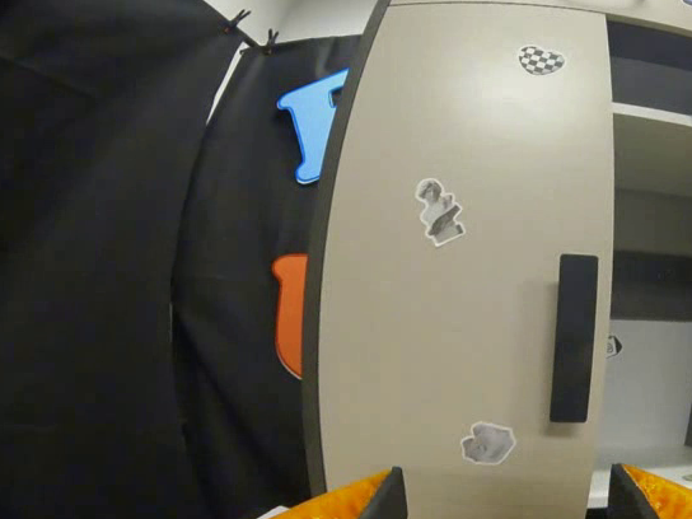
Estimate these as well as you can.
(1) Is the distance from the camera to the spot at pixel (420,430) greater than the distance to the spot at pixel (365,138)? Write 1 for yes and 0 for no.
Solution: 0
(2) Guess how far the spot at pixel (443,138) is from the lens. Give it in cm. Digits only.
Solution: 33
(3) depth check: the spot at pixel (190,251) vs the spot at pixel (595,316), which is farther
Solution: spot at pixel (190,251)
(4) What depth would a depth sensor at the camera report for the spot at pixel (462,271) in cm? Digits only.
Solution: 30
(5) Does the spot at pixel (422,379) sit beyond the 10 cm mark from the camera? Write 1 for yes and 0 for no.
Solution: 1
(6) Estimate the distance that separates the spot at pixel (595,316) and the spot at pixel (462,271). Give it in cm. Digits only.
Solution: 11
